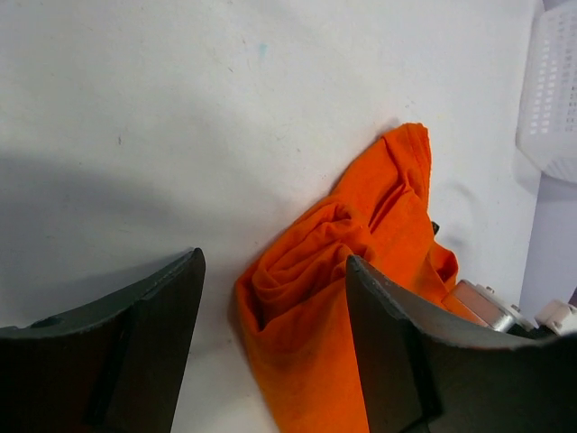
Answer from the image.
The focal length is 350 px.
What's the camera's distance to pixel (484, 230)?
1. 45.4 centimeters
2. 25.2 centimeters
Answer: 1.
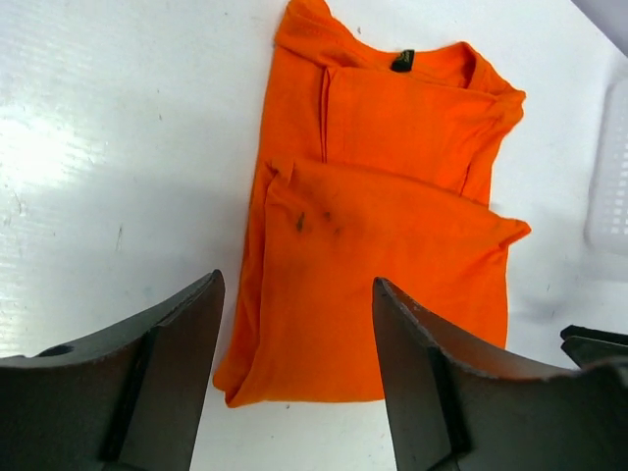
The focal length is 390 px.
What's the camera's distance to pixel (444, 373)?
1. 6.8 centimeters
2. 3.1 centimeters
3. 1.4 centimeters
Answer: 1.
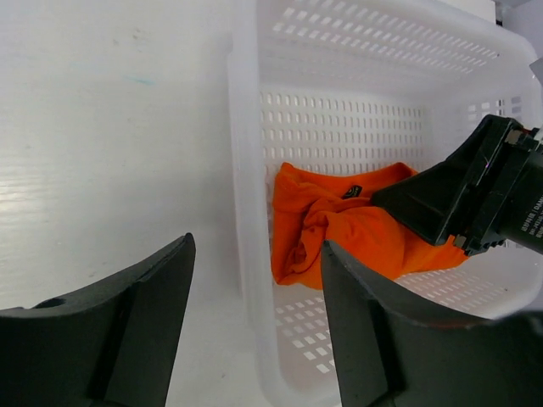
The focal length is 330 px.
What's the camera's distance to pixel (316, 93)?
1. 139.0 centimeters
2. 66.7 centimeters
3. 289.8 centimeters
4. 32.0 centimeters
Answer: 4.
